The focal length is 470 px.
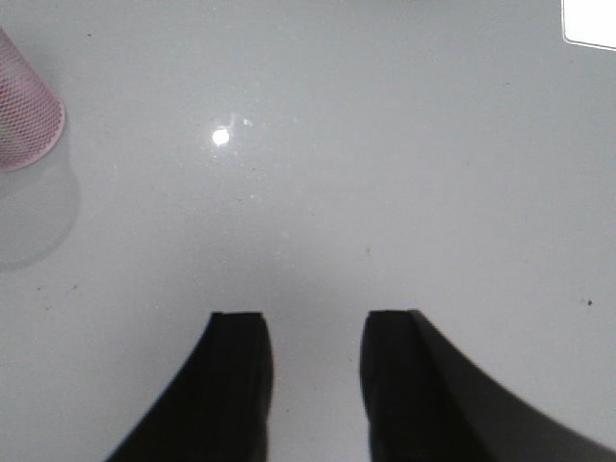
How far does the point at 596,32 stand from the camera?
0.41 m

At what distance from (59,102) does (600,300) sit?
16.41 inches

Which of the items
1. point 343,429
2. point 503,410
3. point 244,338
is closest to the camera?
point 503,410

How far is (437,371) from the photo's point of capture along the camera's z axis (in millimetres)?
89

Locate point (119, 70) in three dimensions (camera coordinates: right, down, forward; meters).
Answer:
(-0.151, -0.121, 0.389)

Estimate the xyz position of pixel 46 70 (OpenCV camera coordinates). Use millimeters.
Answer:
(-209, -121, 387)

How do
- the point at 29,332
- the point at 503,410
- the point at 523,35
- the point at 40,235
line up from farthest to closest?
the point at 523,35 → the point at 40,235 → the point at 29,332 → the point at 503,410

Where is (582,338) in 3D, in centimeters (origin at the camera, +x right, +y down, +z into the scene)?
(18.1, 7.7, 31.2)

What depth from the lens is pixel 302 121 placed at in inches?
14.67

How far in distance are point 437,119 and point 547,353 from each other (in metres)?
0.18

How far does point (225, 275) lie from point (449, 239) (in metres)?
0.16

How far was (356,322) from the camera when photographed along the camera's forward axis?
12.35 inches

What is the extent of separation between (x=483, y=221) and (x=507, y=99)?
0.364ft

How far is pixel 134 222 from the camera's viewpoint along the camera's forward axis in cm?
33.9

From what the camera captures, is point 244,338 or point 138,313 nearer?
point 244,338

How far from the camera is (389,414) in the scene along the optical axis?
0.08 m

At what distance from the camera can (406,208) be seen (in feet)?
1.13

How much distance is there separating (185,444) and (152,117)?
1.102ft

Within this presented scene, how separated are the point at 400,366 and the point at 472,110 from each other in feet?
1.08

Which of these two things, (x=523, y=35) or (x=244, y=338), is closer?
(x=244, y=338)

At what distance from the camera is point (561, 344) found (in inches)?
12.21

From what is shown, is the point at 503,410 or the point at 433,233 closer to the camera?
the point at 503,410

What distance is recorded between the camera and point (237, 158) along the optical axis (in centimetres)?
36.0
